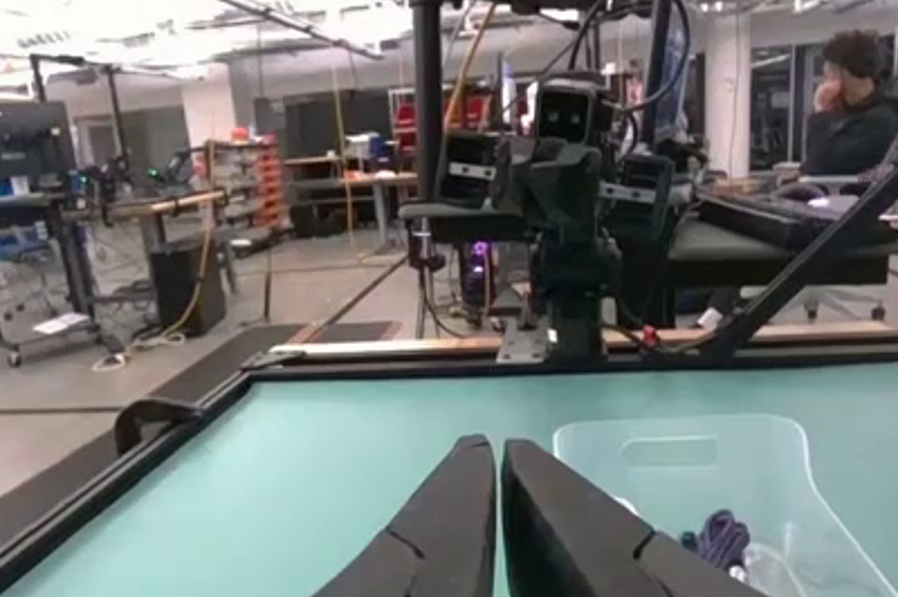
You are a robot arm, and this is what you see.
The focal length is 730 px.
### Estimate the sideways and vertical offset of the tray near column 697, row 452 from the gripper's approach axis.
15.3 centimetres right, 16.4 centimetres down

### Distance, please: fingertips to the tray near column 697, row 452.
37.7 centimetres

